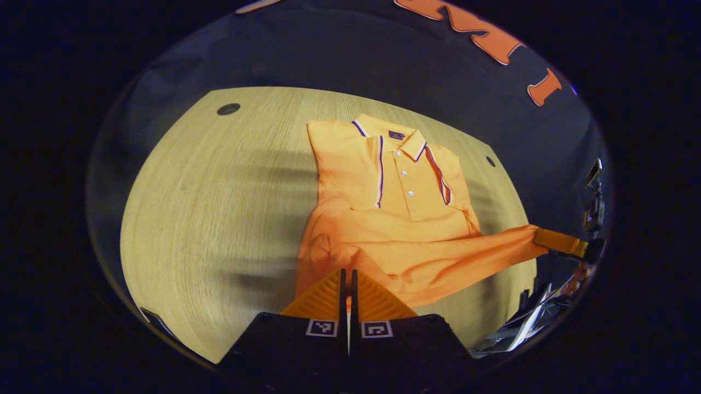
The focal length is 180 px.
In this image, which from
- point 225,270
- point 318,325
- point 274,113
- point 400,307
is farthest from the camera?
point 274,113

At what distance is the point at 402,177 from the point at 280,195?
0.703ft

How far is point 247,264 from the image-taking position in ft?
0.563

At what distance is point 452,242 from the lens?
252 millimetres

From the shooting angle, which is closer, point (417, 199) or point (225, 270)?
point (225, 270)

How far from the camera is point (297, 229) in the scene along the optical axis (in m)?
0.214

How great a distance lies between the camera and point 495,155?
59.9 centimetres

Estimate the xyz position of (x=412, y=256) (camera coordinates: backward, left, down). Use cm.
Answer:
(-23.0, -9.1, 9.2)

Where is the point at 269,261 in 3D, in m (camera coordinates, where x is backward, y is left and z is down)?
(-0.182, 0.096, 0.083)

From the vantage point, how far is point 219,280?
0.482 ft

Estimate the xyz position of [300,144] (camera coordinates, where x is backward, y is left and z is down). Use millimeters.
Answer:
(-293, 89, -116)

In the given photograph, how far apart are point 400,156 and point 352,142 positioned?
10.2 centimetres

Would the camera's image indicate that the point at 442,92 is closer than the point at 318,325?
No

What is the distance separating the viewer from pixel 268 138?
11.09 inches

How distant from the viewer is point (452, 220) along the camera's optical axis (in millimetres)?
293

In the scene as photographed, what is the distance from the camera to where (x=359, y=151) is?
30.9 centimetres

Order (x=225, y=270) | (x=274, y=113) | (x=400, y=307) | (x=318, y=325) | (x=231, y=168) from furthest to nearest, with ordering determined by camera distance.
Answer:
(x=274, y=113)
(x=231, y=168)
(x=225, y=270)
(x=400, y=307)
(x=318, y=325)

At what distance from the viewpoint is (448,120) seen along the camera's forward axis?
1.668ft

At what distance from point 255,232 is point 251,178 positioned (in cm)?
9.7

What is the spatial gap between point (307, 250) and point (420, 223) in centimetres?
18.3

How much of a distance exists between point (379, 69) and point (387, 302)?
56.0cm

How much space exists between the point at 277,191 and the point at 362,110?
34.5cm

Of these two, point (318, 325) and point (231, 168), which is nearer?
point (318, 325)
